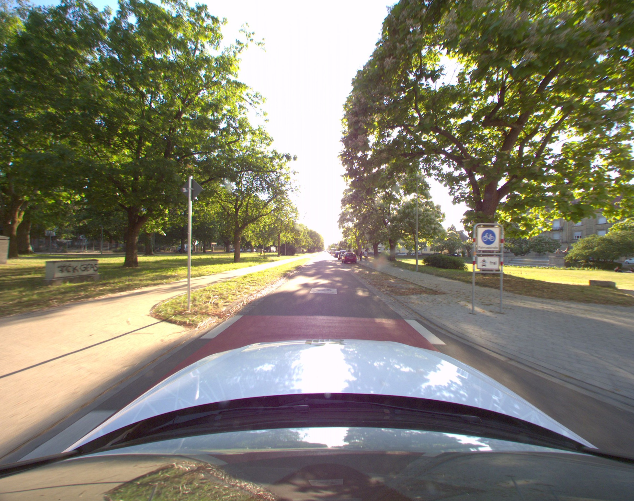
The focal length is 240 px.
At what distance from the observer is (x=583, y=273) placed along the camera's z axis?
101 feet

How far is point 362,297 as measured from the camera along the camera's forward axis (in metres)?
7.79

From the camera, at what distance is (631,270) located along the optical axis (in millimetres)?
33869

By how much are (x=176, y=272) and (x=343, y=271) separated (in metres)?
11.3

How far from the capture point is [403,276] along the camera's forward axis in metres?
14.4

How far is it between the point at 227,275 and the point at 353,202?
2112cm

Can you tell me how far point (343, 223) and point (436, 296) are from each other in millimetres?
55650

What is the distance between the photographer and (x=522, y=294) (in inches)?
329

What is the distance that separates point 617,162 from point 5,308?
63.1ft

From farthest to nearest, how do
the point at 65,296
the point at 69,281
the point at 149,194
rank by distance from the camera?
1. the point at 149,194
2. the point at 69,281
3. the point at 65,296

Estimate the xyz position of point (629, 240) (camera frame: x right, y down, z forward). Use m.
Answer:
(48.94, -1.35, 37.73)

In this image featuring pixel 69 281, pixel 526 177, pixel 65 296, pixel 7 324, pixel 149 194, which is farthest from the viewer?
pixel 149 194

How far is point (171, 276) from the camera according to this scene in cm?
1081

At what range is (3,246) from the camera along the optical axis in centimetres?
1258

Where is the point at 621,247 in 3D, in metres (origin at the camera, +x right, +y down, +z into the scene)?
(47.05, -0.18, 37.14)

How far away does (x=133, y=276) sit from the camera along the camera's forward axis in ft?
32.5

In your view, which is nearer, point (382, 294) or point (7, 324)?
point (7, 324)

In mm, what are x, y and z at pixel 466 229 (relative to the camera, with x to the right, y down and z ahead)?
(8365, -1140, 13729)

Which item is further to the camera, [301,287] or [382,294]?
[301,287]

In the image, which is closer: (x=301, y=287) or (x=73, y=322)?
(x=73, y=322)

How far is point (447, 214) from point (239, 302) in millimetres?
32028

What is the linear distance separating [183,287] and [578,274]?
1670 inches

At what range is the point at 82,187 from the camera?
29.6 ft
